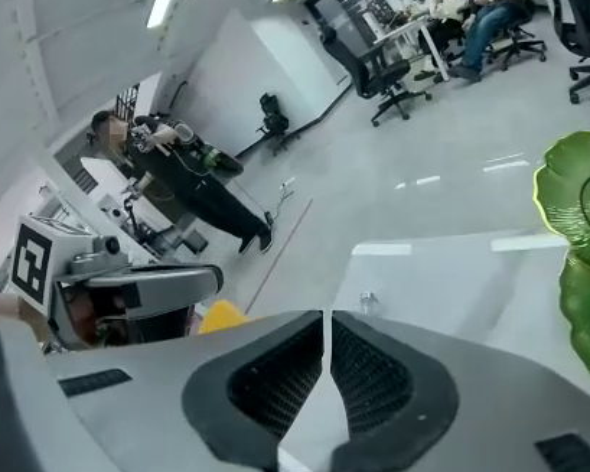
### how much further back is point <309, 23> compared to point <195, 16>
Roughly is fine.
1.3 m.

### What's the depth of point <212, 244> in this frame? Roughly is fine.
2.9 m.

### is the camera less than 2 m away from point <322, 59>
No.

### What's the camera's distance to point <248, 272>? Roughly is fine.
1.8 m.

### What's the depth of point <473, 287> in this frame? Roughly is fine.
0.3 m.

